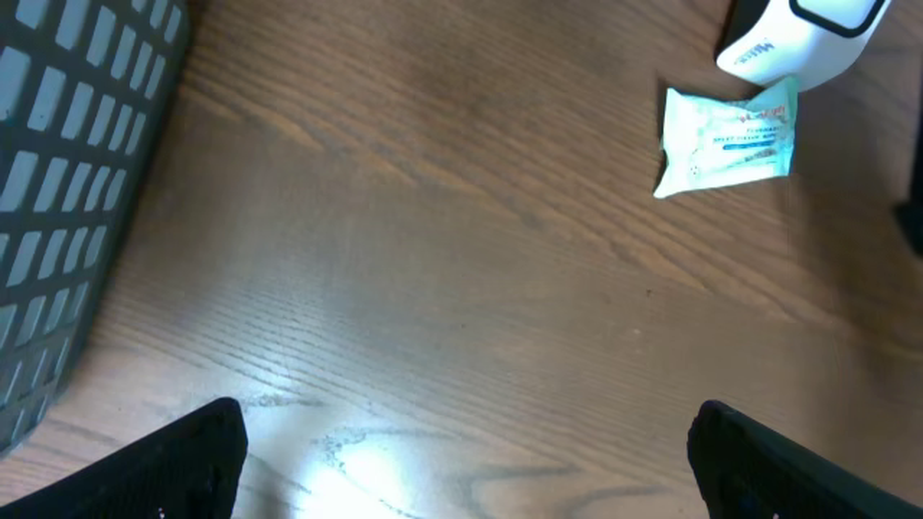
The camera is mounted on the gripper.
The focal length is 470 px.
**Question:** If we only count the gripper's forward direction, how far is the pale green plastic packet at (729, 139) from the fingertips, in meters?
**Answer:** 0.330m

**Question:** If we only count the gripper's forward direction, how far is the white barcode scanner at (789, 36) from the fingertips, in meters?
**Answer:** 0.318m

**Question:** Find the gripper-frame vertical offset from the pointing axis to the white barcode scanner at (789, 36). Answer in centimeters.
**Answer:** up 7.0cm

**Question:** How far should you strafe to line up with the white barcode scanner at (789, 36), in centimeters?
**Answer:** right 24.6cm

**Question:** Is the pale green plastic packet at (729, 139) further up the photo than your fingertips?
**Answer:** yes

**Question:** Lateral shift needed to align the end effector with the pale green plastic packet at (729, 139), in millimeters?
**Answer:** right 225mm

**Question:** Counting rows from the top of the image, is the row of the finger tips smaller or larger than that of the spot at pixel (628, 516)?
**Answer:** smaller

